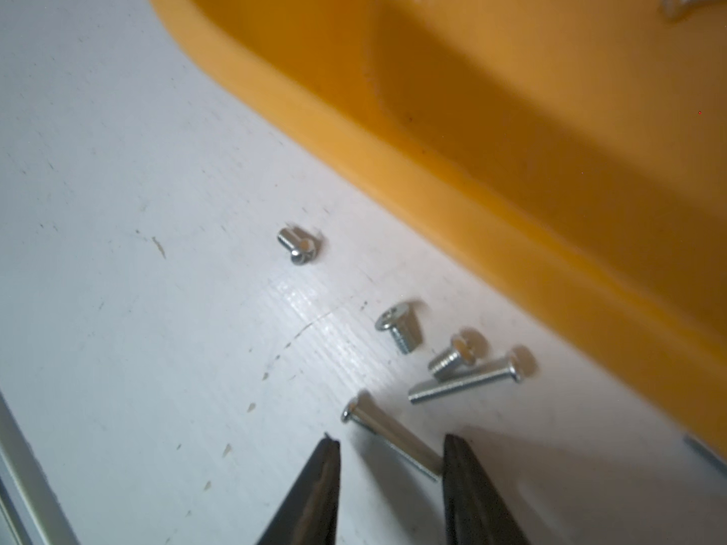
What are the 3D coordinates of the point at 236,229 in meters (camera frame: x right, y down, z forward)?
(-0.045, -0.015, 0.124)

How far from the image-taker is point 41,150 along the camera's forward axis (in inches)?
6.56

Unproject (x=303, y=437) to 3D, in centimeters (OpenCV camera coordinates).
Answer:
(-1.9, 5.1, 11.4)

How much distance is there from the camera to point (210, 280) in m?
0.129

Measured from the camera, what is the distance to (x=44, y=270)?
16.5 centimetres

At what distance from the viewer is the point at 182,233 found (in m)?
0.134

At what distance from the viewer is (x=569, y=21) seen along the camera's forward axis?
0.275ft

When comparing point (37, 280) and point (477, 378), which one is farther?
point (37, 280)

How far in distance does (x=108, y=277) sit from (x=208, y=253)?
5.5 cm

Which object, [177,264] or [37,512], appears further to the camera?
[37,512]

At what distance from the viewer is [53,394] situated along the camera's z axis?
0.534ft

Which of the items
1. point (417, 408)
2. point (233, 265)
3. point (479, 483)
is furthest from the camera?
point (233, 265)

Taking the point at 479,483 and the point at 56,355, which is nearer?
the point at 479,483

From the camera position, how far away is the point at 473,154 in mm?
93

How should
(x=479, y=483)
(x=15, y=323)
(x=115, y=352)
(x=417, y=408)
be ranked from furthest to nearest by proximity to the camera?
(x=15, y=323)
(x=115, y=352)
(x=417, y=408)
(x=479, y=483)

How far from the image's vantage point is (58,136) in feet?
0.531

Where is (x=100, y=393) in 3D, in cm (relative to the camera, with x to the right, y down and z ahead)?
(-11.1, 4.8, 15.1)

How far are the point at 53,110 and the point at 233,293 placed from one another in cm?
13.0

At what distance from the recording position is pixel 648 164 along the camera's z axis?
0.256 feet

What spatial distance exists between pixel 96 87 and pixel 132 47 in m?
0.025

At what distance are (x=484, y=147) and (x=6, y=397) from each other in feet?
0.787

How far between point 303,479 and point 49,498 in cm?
16.2

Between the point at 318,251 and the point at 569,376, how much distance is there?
8.0cm
